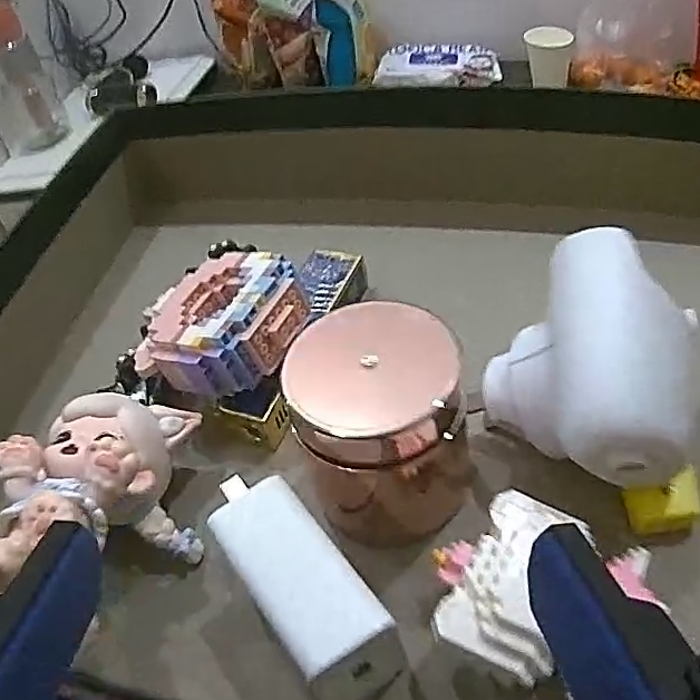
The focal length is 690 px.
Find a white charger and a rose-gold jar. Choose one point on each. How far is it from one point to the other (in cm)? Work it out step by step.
White charger: pixel (308, 591), depth ≈ 14.7 cm
Rose-gold jar: pixel (369, 379), depth ≈ 16.5 cm
Offset across the image ≈ 4.9 cm
Depth offset = 16.5 − 14.7 = 1.8 cm
Distance = √(offset across the image² + depth offset²) = √(4.9² + 1.8²) = 5.2 cm
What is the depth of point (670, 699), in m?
0.068
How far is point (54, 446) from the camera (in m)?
0.191
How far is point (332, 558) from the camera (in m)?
0.151
